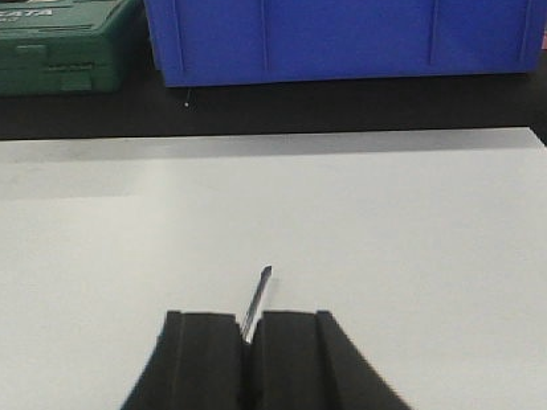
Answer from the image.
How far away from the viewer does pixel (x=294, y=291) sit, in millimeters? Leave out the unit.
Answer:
482
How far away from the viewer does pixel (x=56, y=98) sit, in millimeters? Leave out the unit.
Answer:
789
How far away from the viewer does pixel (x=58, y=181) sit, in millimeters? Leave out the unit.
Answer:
663
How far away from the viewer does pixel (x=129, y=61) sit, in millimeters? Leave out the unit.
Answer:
827
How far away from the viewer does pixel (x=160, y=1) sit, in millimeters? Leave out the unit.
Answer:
735
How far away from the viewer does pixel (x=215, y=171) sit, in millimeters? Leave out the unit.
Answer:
669
